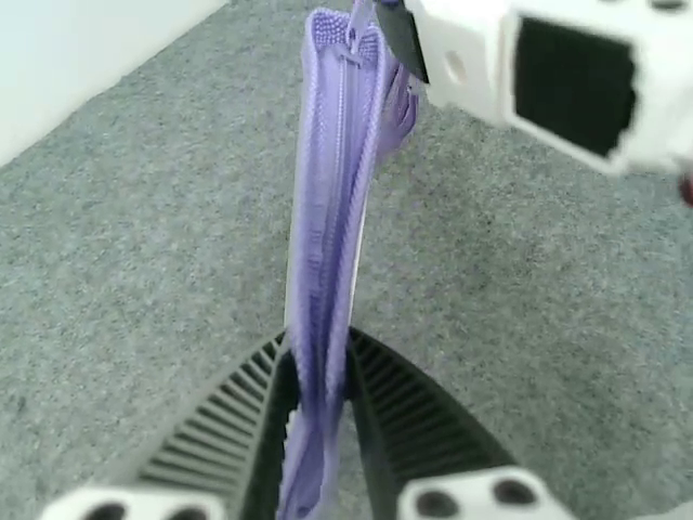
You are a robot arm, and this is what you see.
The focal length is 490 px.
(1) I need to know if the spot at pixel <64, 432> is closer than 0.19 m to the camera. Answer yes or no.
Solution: No
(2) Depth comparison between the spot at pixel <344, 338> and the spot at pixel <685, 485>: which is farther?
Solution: The spot at pixel <685, 485> is the farther one.
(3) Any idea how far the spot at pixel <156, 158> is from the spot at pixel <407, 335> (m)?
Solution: The distance is about 0.257 m.
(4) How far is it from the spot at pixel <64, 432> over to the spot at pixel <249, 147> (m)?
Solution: ~0.249 m
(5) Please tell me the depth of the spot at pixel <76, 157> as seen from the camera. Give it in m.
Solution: I'd estimate 0.416 m.
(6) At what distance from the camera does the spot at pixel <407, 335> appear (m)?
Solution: Somewhere near 0.325 m.
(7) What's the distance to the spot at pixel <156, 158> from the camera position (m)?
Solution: 0.412 m, roughly.
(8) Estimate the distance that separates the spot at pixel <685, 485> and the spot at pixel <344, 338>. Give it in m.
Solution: Somewhere around 0.267 m.
